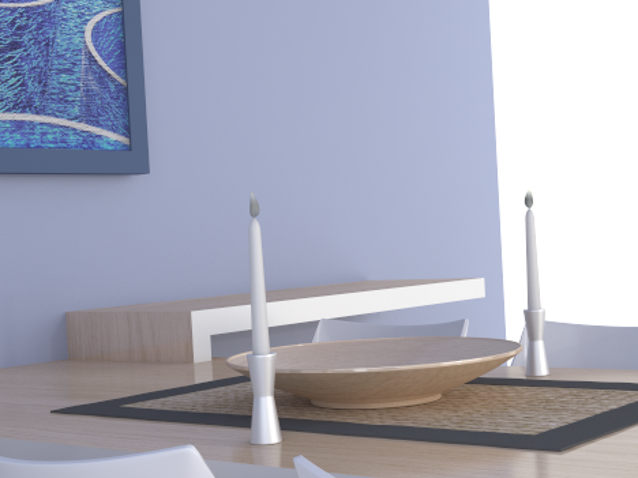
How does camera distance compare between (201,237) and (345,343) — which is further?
(201,237)

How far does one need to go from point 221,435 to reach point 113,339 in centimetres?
130

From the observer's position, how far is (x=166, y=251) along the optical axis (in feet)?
11.2

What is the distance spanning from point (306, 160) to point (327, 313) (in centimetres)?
81

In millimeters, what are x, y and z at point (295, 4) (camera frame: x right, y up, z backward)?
(-76, 749, -3879)

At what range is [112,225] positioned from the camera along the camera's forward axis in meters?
3.25

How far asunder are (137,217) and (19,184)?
0.39 m

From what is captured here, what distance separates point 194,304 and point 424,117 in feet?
5.19

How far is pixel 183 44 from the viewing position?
3.49m

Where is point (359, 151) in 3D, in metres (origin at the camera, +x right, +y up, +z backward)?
(0.14, 0.30, -4.11)

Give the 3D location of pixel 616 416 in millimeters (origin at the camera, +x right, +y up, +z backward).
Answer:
(423, -252, -1713)

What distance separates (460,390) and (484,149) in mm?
2747

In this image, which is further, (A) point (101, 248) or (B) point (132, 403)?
(A) point (101, 248)

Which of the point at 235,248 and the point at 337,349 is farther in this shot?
the point at 235,248

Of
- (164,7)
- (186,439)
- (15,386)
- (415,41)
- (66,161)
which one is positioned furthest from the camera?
(415,41)

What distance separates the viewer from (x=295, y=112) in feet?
12.7

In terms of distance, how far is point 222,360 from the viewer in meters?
2.86

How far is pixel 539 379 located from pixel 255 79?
1.80 metres

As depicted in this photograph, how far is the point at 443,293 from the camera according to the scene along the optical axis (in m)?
3.65

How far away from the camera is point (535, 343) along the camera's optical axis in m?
2.24

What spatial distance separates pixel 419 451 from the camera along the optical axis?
154 centimetres

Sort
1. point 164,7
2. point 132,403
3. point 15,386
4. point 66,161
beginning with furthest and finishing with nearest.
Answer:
point 164,7 > point 66,161 > point 15,386 > point 132,403

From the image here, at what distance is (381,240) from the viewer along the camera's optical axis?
4.19m
